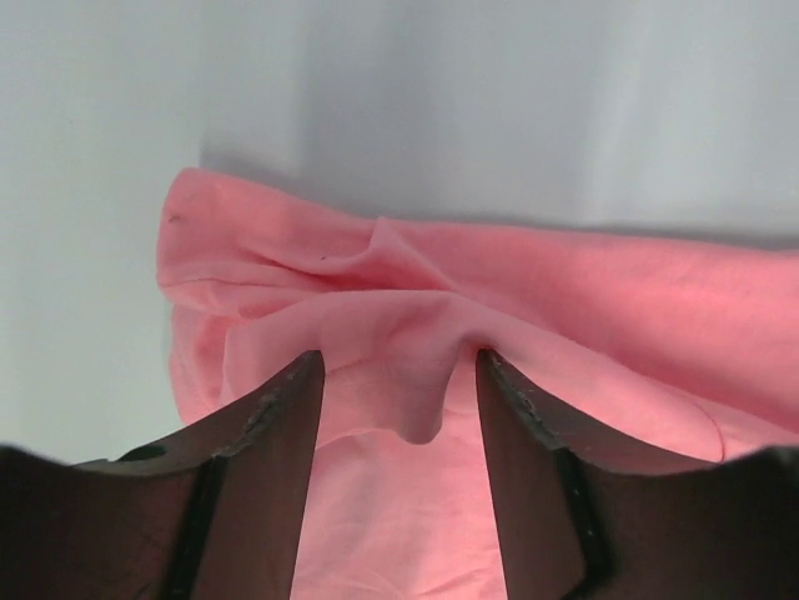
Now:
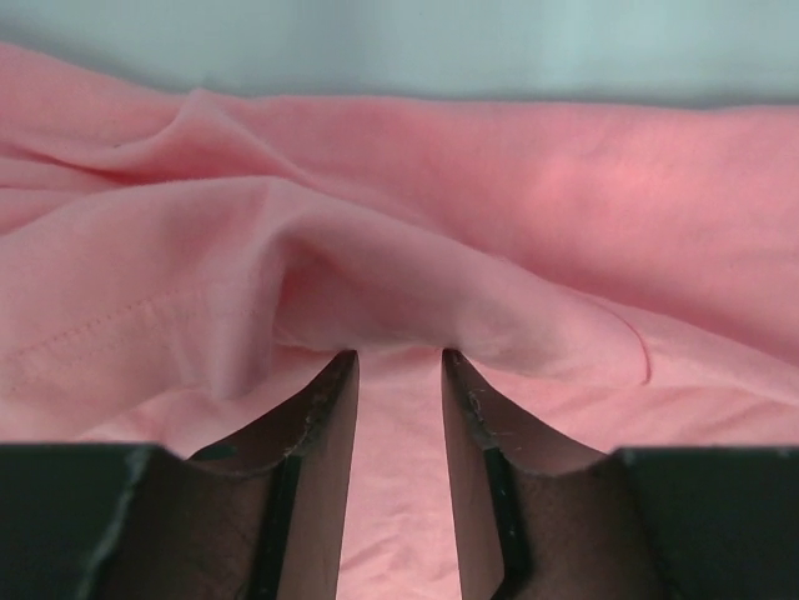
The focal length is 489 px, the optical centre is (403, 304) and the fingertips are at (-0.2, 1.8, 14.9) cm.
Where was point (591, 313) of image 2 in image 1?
[675, 402]
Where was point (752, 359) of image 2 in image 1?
out of view
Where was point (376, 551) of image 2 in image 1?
[468, 579]
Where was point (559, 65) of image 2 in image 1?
[650, 206]
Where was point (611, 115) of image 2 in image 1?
[699, 250]
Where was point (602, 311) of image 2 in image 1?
[685, 402]
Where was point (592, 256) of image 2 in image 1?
[678, 359]
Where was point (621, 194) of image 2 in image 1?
[703, 313]
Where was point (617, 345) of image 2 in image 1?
[696, 429]
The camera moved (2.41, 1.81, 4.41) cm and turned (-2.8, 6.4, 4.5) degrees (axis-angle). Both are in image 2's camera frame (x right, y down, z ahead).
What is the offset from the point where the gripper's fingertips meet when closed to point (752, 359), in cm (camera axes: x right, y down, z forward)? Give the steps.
Same point in image 1: out of view, so can't triangulate
Estimated depth: about 13.9 cm
Right of the camera = (x - centre x) * depth / focal length = (752 - 403) * 13.9 / 489 = 9.9 cm
Down from the camera = (y - centre y) * depth / focal length = (359 - 304) * 13.9 / 489 = 1.6 cm
Offset = (right, down, depth) - fingertips = (9.9, 1.6, 13.9) - (-0.2, 1.8, 14.9) = (10.1, -0.2, -1.0) cm
Between the fingers? no
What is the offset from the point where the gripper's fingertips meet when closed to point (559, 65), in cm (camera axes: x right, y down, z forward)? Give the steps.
Same point in image 1: (650, 206)
Lens distortion: small
With the camera's turn undone = (650, 206) rotated by (2.8, -6.4, -4.5) degrees = (578, 170)
Shift in y = 170 - 65 = 105 px
Pixels from centre = 170 - 304 = -134 px
Depth = (focal length * move down - pixels from centre * move ahead) / shift = (489 * 1.81 - (-134) * 4.41) / 105 = (885.09 - (-590.94)) / 105 = 1476.03 / 105 = 14.1 cm
Right of the camera = (x - centre x) * depth / focal length = (559 - 403) * 14.1 / 489 = 4.5 cm
Down from the camera = (y - centre y) * depth / focal length = (65 - 304) * 14.1 / 489 = -6.9 cm
Offset = (right, down, depth) - fingertips = (4.5, -6.9, 14.1) - (-0.2, 1.8, 14.9) = (4.7, -8.7, -0.8) cm
Between the fingers? no
